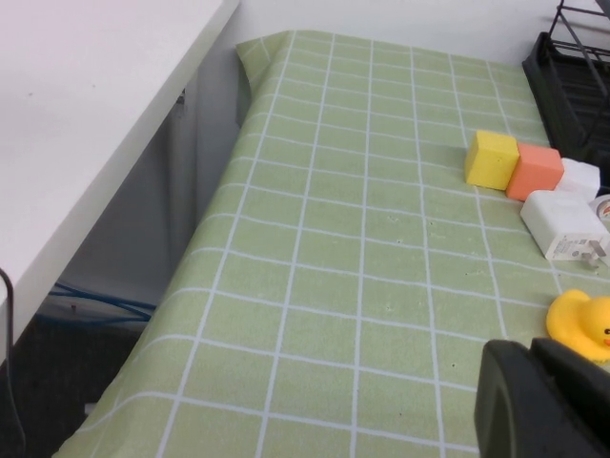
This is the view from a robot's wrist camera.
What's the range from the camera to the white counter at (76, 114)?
about 46.7 centimetres

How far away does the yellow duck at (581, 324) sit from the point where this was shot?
about 37.2 centimetres

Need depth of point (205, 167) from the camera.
about 95.9 centimetres

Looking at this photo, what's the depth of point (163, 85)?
about 52.7 centimetres

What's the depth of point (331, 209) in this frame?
about 47.5 centimetres

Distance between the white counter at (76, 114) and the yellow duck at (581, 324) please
about 40.3 centimetres

